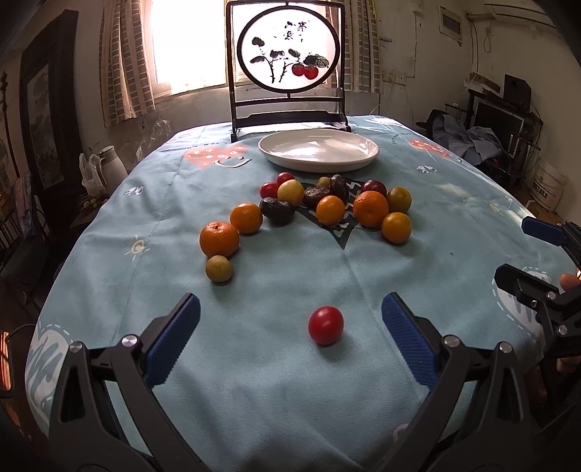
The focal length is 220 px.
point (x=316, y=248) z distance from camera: 247 mm.
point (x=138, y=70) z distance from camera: 752 mm.
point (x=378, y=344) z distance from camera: 153 mm.
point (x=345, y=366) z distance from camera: 140 mm.
